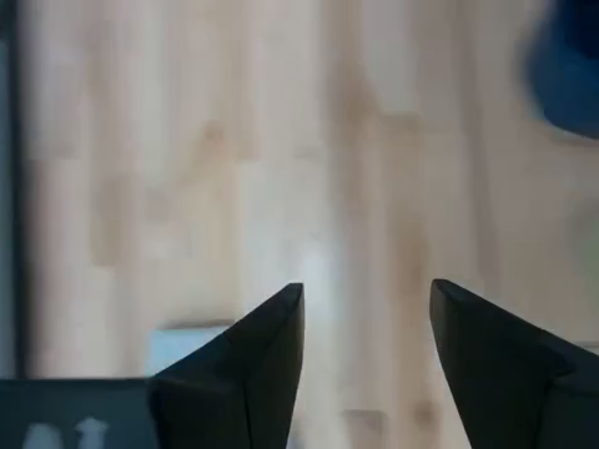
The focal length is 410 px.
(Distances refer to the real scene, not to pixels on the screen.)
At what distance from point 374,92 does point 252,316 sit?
312mm

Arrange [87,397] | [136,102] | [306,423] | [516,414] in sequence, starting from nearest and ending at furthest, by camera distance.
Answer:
[87,397] → [516,414] → [306,423] → [136,102]

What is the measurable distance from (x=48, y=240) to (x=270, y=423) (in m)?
0.442

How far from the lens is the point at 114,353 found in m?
0.410

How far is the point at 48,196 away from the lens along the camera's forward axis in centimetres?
43.3

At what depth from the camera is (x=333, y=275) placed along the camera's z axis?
1.181 ft

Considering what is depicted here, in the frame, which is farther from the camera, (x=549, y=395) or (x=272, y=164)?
(x=272, y=164)

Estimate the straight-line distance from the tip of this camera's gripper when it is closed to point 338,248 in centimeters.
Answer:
25.2

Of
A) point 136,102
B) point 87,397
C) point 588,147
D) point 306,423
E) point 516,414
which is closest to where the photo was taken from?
point 87,397

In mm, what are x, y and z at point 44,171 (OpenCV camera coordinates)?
(-263, -55, 435)

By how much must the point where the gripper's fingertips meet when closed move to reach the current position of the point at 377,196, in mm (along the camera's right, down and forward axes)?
(51, -45, 244)

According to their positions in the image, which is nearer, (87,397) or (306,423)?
(87,397)

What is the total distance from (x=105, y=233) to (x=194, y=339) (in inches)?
5.75

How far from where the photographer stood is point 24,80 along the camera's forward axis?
1.453 feet

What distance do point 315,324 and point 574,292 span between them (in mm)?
218

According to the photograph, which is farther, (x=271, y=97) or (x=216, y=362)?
(x=271, y=97)

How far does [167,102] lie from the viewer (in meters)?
0.403

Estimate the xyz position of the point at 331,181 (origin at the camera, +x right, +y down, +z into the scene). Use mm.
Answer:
(29, -39, 363)

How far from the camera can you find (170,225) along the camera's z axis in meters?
0.400

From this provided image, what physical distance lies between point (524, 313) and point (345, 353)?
0.155 meters

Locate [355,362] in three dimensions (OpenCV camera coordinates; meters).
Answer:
(0.049, 0.122, 0.353)

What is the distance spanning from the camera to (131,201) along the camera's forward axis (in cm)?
41.0

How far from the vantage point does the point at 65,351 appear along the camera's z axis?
42.4 cm

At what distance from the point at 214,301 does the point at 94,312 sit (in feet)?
0.424

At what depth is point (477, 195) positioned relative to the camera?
0.331 m

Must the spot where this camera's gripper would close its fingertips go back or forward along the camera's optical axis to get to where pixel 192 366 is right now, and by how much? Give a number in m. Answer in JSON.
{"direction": "back", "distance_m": 0.045}

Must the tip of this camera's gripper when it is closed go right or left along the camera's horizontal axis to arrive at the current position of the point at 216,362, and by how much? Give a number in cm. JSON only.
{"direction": "left", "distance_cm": 3.1}
